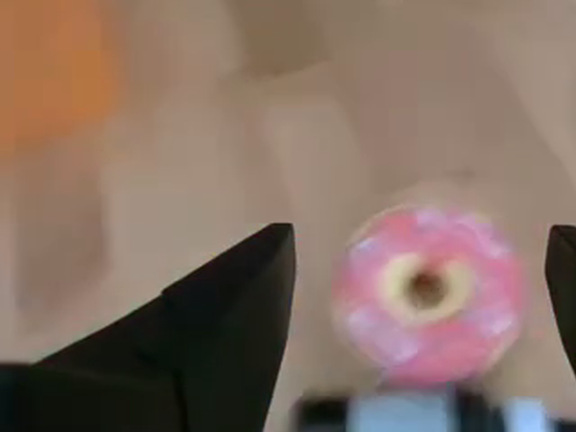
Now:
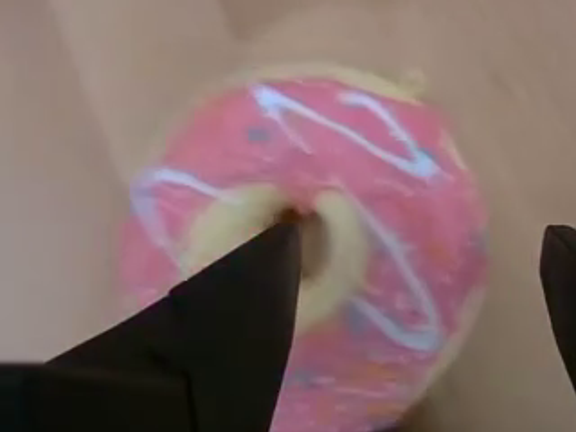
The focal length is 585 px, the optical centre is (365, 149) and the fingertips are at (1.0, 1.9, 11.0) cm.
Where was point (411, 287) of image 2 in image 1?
[493, 308]
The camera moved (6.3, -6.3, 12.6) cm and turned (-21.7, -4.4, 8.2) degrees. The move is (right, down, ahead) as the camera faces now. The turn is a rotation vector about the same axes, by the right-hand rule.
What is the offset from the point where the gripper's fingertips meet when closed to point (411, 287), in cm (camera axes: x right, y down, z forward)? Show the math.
In image 1: (493, 308)
Lens distortion: small
With the camera's turn undone = (493, 308) rotated by (21.7, 4.4, -8.2) degrees = (543, 61)
Shift in y = 61 − 287 = -226 px
Pixels from centre = 61 − 149 = -88 px
Depth = (focal length × move down − pixels from centre × move ahead) / shift = (585 × (-6.3) − (-88) × 12.6) / (-226) = (-3685.5 − (-1108.8)) / (-226) = -2576.7 / (-226) = 11.4 cm
Right of the camera = (x − centre x) × depth / focal length = (411 − 365) × 11.4 / 585 = 0.9 cm
Down from the camera = (y − centre y) × depth / focal length = (287 − 149) × 11.4 / 585 = 2.7 cm
From the fingertips = (right, down, depth) − fingertips = (0.9, 2.7, 11.4) − (1.0, 1.9, 11.0) = (-0.1, 0.8, 0.4) cm
Between the fingers? yes
